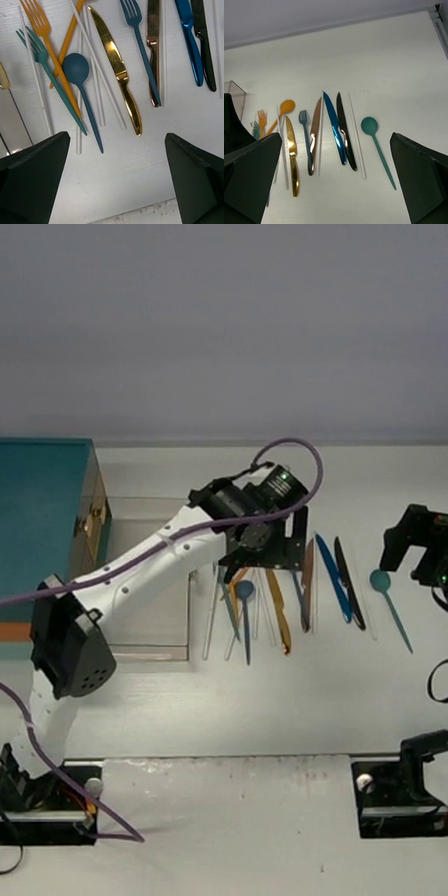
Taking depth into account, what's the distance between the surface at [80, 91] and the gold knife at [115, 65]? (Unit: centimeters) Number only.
6.8
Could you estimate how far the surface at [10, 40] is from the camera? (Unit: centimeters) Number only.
26.0
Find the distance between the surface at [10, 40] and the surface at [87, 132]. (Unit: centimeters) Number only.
17.5
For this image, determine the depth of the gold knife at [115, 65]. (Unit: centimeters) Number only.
28.3
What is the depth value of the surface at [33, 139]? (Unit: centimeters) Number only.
31.1
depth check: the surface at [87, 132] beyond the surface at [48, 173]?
yes
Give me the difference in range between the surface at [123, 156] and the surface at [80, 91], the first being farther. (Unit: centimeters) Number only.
5.6
